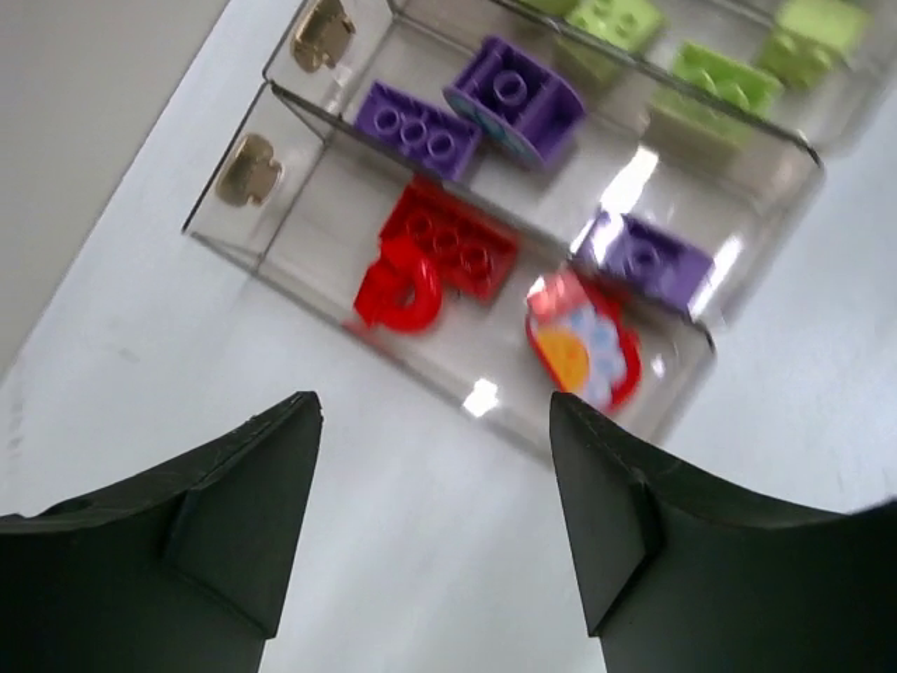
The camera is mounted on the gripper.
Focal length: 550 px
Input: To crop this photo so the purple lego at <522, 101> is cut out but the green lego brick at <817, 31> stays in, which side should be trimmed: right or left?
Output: left
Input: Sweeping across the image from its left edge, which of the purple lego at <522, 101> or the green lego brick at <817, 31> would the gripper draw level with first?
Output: the purple lego
